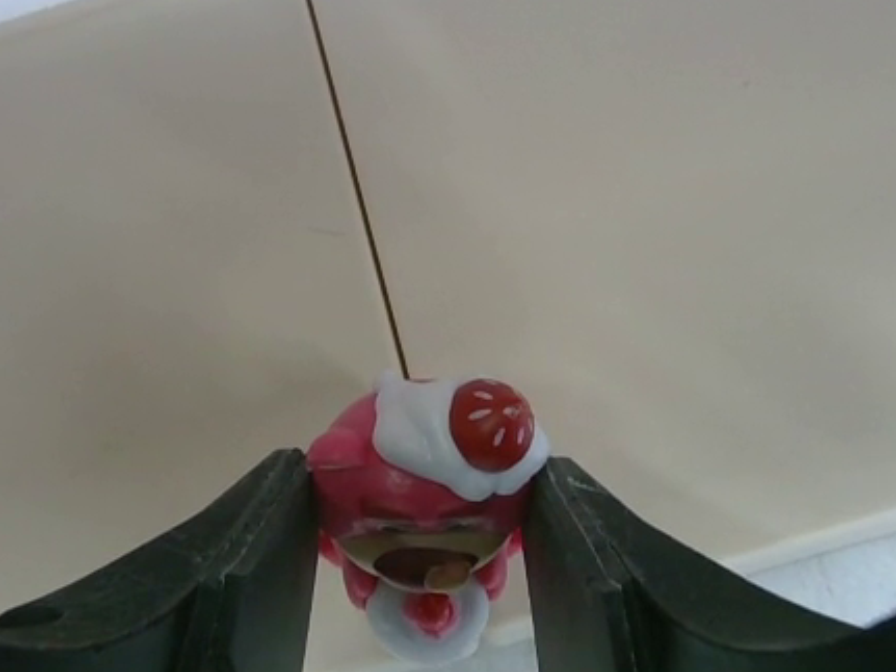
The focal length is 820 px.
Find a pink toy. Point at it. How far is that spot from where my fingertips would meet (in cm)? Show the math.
Where the fingertips would meet: pixel (410, 435), depth ≈ 14.9 cm
Pink toy: pixel (423, 471), depth ≈ 12.3 cm
Forward = object depth - fingertip depth = 12.3 - 14.9 = -2.6 cm
Right of the fingertips ≈ 0.2 cm
Down from the fingertips ≈ 0.2 cm
Total distance = √(forward² + right² + down²) = √((-2.6)² + 0.2² + 0.2²) = 2.6 cm
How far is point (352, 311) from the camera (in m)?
0.222
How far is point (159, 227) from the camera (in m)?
0.240
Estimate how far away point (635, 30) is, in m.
0.242
